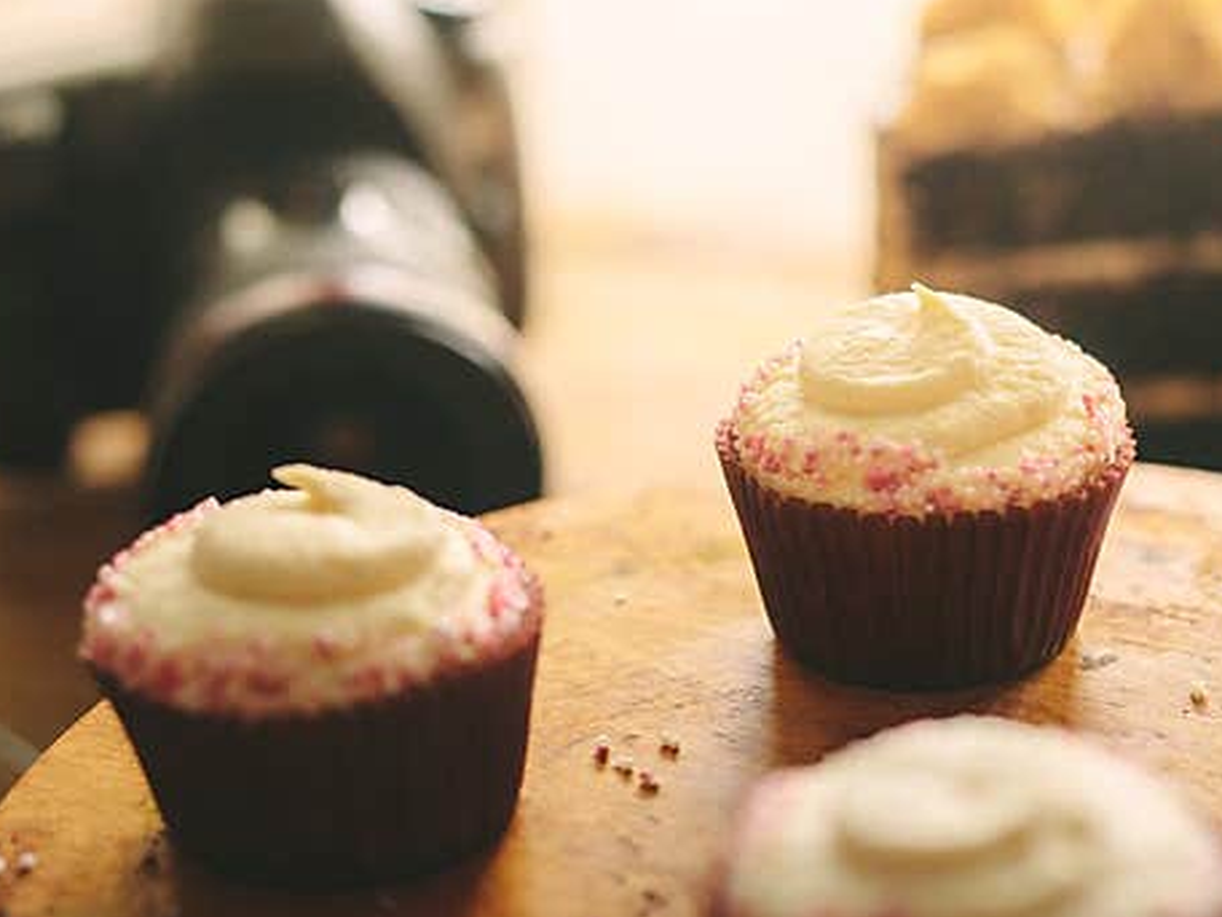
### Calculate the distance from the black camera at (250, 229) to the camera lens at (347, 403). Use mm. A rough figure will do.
64

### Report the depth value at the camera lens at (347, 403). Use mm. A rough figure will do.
742

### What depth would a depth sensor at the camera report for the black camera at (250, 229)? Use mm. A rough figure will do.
786

